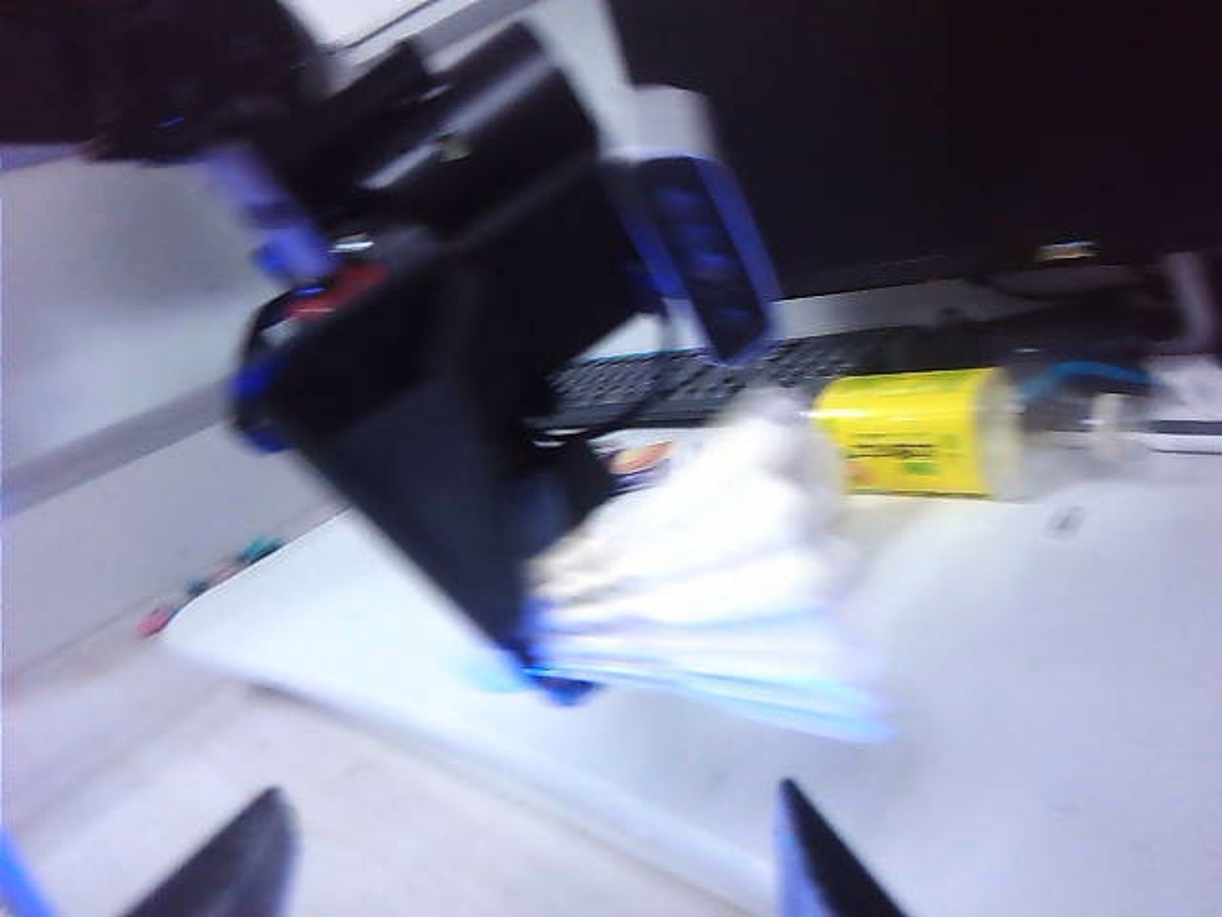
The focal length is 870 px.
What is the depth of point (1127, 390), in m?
0.461
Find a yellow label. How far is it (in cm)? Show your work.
Position in the image: (905, 430)
Edges: (825, 431), (978, 431)
Apparent size = 978 − 825 = 153 px
Physical size ≈ 8.4 cm
Distance from the camera = focal length × physical size / apparent size = 870 × 8.4 / 153 = 47.8 cm
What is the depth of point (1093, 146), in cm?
43.0
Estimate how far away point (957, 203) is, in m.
0.490
